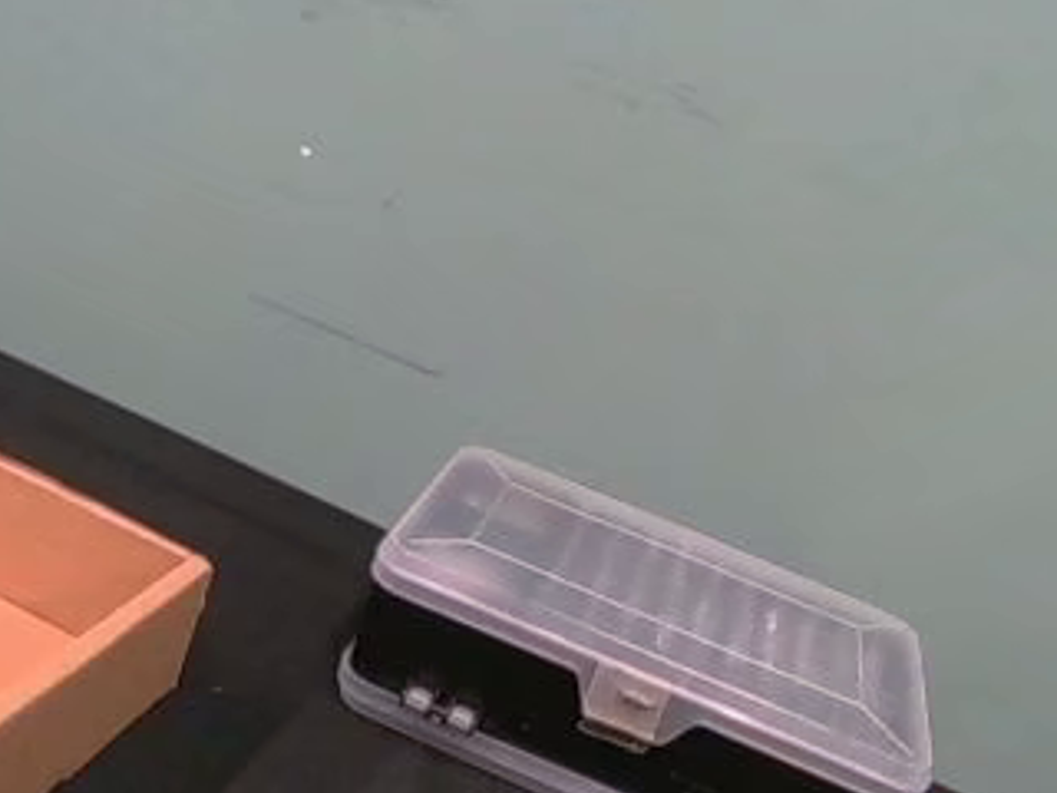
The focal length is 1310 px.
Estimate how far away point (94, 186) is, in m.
0.77
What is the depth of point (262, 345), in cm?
76.5
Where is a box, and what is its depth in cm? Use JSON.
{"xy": [711, 702], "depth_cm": 33.2}
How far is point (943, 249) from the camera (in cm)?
61.8
